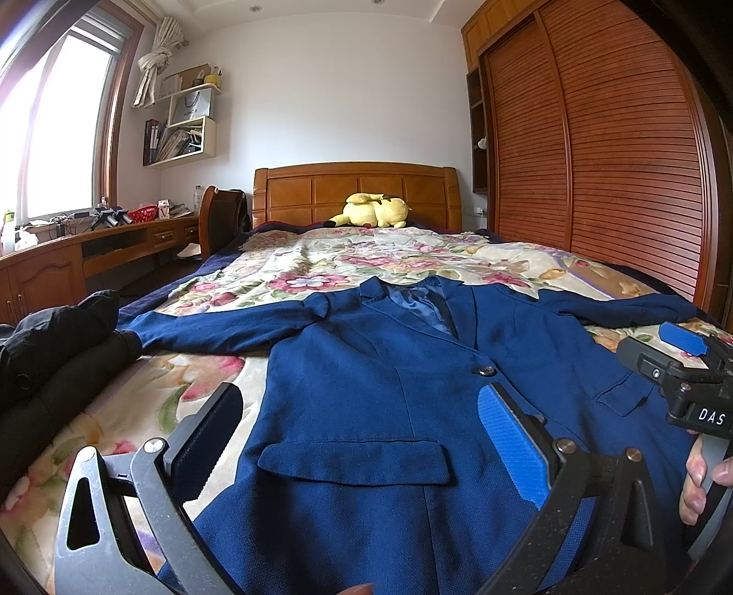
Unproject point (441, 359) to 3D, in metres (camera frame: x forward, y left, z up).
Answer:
(0.318, -0.095, -0.060)

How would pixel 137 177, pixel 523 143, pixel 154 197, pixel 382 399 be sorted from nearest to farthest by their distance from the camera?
pixel 382 399
pixel 523 143
pixel 137 177
pixel 154 197

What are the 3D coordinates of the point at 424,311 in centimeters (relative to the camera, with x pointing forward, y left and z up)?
(46.2, -10.7, -0.5)

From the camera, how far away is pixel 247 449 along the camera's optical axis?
179 millimetres

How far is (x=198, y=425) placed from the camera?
2.99 inches

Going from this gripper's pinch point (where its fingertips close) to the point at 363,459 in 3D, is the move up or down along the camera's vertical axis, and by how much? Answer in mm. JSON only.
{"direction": "down", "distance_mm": 68}

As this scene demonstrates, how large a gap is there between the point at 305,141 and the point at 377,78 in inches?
28.42

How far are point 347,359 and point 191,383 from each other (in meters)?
0.186

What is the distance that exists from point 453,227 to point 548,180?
0.837 meters

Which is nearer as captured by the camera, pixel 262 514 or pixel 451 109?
pixel 262 514

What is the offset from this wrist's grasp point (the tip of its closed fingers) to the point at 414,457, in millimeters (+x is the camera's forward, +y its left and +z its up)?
(43, -38, -68)

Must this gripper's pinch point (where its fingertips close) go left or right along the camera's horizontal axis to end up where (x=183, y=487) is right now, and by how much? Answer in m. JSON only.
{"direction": "left", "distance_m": 0.051}

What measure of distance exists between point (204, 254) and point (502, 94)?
1.821m

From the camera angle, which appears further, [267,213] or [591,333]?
[267,213]

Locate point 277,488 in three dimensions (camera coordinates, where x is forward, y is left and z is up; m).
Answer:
(0.148, 0.052, -0.114)

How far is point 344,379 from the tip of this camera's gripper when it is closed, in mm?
155

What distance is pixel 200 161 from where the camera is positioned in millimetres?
1608

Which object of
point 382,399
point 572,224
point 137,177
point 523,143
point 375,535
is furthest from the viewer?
point 137,177

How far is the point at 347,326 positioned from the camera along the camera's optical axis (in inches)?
16.11

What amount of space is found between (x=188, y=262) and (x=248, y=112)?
1167 millimetres

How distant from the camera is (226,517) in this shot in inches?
4.29

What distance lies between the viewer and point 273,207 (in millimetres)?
1701

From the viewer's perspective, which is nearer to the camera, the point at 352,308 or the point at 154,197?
the point at 352,308

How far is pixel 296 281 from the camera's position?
706mm

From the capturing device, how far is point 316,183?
5.554ft

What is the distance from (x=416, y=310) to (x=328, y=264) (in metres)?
0.470

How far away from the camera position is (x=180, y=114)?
1322 mm
